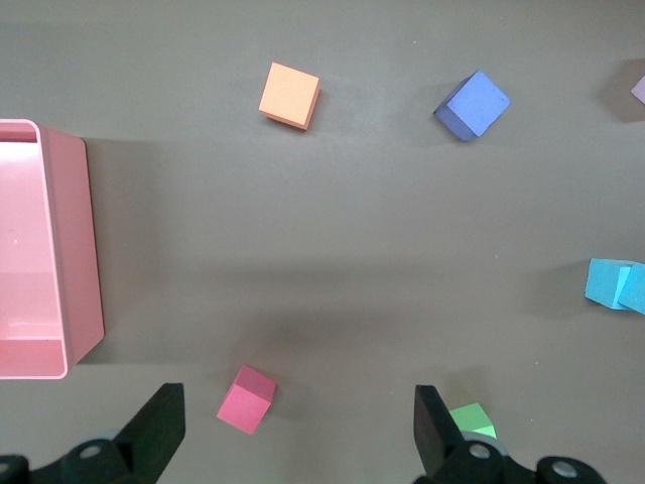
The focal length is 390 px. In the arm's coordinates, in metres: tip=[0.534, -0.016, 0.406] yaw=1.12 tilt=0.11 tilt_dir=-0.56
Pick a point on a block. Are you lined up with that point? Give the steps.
Block: pixel (471, 108)
Going straight down, the gripper lands at: (321, 234)
Offset right in the picture ≈ 0.192 m
Offset up in the picture ≈ 0.164 m
Picture right, in the arm's axes = (cos(yaw), sin(yaw)) = (cos(1.12), sin(1.12)) = (0.436, 0.900)
Picture up, in the arm's axes = (-sin(yaw), cos(yaw)) = (-0.900, 0.436)
Move = offset right * picture right + offset up * picture up = 0.192 * (0.436, 0.900) + 0.164 * (-0.900, 0.436) = (-0.064, 0.244) m
New position = tip + move = (0.534, -0.016) + (-0.064, 0.244) = (0.470, 0.228) m
Distance to move = sqrt((-0.064)^2 + 0.244^2) = 0.252 m
Lined up (within 0.02 m)? 0.252 >= 0.02, so no
